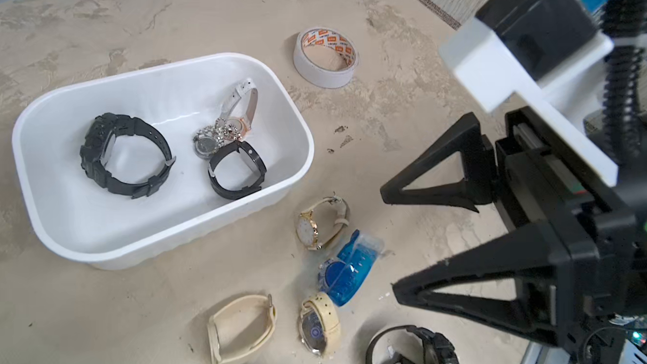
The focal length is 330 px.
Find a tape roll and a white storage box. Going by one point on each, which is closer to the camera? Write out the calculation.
Tape roll: at (329, 78), depth ≈ 43.7 cm
White storage box: at (105, 229), depth ≈ 30.5 cm
Depths: 30.5 < 43.7
Closer to the camera: white storage box
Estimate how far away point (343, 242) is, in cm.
35.1
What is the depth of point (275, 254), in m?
0.33
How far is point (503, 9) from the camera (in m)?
0.13
